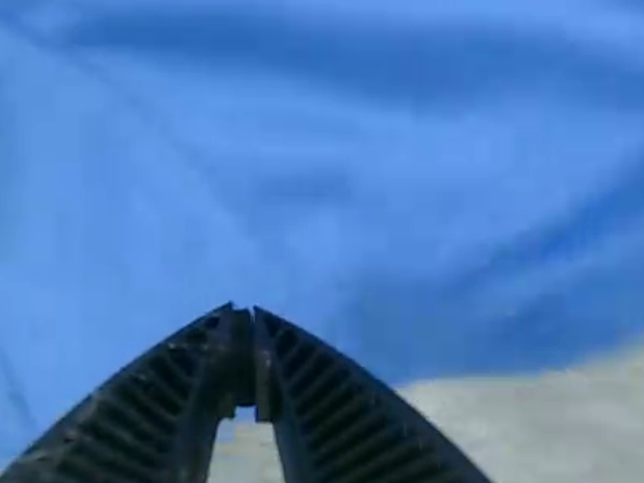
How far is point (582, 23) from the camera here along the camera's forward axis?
0.15 meters

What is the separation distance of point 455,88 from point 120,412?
0.10 metres

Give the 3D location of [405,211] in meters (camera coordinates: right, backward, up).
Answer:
(0.020, -0.170, 0.007)

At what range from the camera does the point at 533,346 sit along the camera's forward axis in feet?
0.61

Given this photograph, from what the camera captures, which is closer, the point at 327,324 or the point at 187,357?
the point at 187,357

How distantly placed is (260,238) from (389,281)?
3.3 cm

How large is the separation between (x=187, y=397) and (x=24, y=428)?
11.4 centimetres

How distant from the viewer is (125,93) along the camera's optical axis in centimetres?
15.9

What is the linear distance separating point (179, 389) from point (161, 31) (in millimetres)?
81

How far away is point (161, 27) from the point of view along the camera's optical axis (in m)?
0.15

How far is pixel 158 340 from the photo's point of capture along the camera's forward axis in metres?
0.18

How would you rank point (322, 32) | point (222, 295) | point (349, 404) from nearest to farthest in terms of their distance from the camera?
point (349, 404), point (322, 32), point (222, 295)

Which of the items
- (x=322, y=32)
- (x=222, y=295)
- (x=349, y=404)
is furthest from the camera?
(x=222, y=295)

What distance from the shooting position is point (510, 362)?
18.7cm

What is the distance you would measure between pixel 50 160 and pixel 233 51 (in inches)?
1.97

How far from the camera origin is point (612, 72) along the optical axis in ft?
0.51

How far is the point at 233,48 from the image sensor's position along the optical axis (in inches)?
6.06

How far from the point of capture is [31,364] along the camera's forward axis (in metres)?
0.19

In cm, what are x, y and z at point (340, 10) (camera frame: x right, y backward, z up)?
(0.4, -14.9, 4.8)

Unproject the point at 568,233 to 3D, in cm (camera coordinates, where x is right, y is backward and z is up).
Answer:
(5.7, -17.1, 0.2)

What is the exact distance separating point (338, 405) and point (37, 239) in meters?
0.10

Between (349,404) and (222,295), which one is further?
(222,295)
